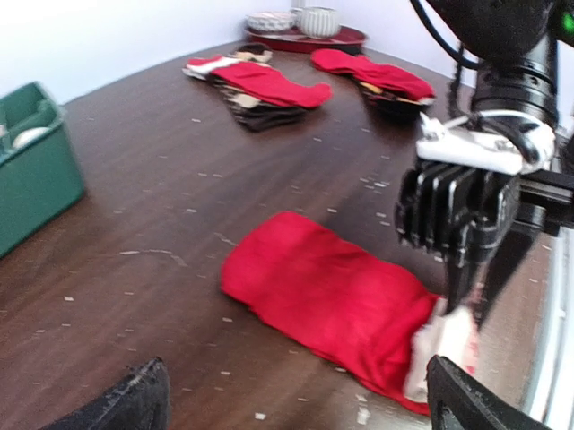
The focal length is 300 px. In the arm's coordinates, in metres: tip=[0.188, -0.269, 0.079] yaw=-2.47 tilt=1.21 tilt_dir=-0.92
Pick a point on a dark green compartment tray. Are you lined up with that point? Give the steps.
Dark green compartment tray: at (40, 176)
Where the gripper would land, going straight down: (292, 409)
Error right in the image ≈ -0.215 m
Error up in the image ≈ 0.131 m
Image right, in the arm's axes = (cos(yaw), sin(yaw)) = (cos(-2.47), sin(-2.47)) = (-0.783, -0.622)
Image up, in the arm's axes = (-sin(yaw), cos(yaw)) = (0.622, -0.783)
Move = error right · image right + error up · image up = -0.215 · (-0.783, -0.622) + 0.131 · (0.622, -0.783) = (0.250, 0.031) m
Target = tip + move = (0.188, -0.269) + (0.250, 0.031) = (0.438, -0.238) m
Length of the move = √(0.250² + 0.031²) = 0.252 m
Lined up (within 0.02 m)? 0.252 ≥ 0.02, so no
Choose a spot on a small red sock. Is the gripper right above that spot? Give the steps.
Small red sock: at (264, 82)
Where the gripper would land, going straight down: (292, 409)
Error right in the image ≈ -0.045 m
Error up in the image ≈ 0.382 m
Image right, in the arm's axes = (cos(yaw), sin(yaw)) = (cos(-2.47), sin(-2.47)) = (-0.783, -0.622)
Image up, in the arm's axes = (-sin(yaw), cos(yaw)) = (0.622, -0.783)
Move = error right · image right + error up · image up = -0.045 · (-0.783, -0.622) + 0.382 · (0.622, -0.783) = (0.273, -0.271) m
Target = tip + move = (0.188, -0.269) + (0.273, -0.271) = (0.461, -0.540) m
Length of the move = √(0.273² + (-0.271)²) = 0.385 m
Lined up (within 0.02 m)? 0.385 ≥ 0.02, so no
